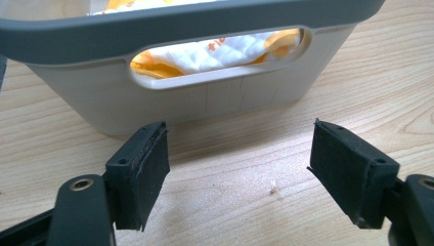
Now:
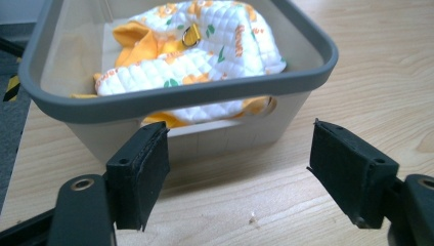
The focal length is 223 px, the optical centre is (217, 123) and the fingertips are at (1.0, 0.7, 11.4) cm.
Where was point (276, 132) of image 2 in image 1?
[302, 87]
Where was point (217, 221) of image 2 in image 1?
[232, 192]
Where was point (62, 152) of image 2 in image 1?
[47, 114]
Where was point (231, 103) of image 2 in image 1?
[251, 41]
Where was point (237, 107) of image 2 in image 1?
[259, 47]
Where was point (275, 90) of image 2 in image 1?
[311, 19]
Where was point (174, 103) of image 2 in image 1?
[172, 34]
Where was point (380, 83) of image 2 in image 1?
[423, 32]
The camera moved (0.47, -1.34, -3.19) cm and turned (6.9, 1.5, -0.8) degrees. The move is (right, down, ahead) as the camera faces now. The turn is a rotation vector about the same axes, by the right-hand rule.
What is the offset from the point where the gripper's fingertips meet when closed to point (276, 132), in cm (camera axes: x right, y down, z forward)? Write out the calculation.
Match in image 1: (302, 87)
Lens distortion: small
Corrected for the turn = (302, 87) rotated by (-6.9, -1.5, 0.8) degrees = (295, 115)
Shift in x = 295 − 276 = 19 px
Pixels from centre = 295 − 217 = 78 px
Depth = (focal length × move right − pixels from centre × move ahead) / shift = (223 × 0.47 − 78 × (-3.19)) / 19 = (104.81 − (-248.82)) / 19 = 353.63 / 19 = 18.6 cm
Right of the camera = (x − centre x) × depth / focal length = (276 − 217) × 18.6 / 223 = 4.9 cm
Down from the camera = (y − centre y) × depth / focal length = (132 − 123) × 18.6 / 223 = 0.8 cm
From the fingertips = (right, down, depth) − fingertips = (4.9, 0.8, 18.6) − (1.0, 0.7, 11.4) = (3.9, 0.1, 7.2) cm
If I closed now, would that point be between the fingertips? no
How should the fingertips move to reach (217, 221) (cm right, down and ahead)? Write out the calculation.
Match in image 1: (232, 192)
Lens distortion: small
Corrected for the turn = (232, 192) rotated by (-6.9, -1.5, 0.8) degrees = (225, 223)
Shift in x = 225 − 217 = 8 px, too small to triangulate
Depth ≈ 16.3 cm
Right of the camera = (x − centre x) × depth / focal length = (217 − 217) × 16.3 / 223 = 0.0 cm
Down from the camera = (y − centre y) × depth / focal length = (221 − 123) × 16.3 / 223 = 7.2 cm
From the fingertips = (right, down, depth) − fingertips = (0.0, 7.2, 16.3) − (1.0, 0.7, 11.4) = (-1.0, 6.5, 4.9) cm
If I closed now, would that point be between the fingertips? no
